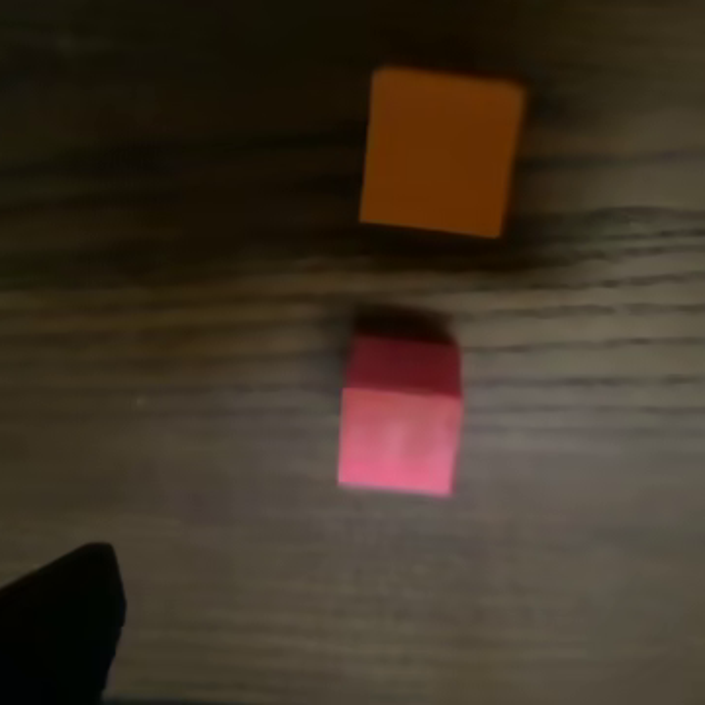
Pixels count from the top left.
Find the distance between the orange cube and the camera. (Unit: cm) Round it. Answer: approx. 11 cm
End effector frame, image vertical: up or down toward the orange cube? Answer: up
